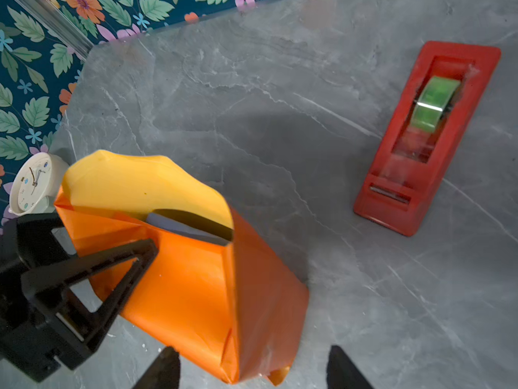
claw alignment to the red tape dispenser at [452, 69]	0.18 m to the right / 0.09 m up.
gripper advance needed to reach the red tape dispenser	0.19 m.
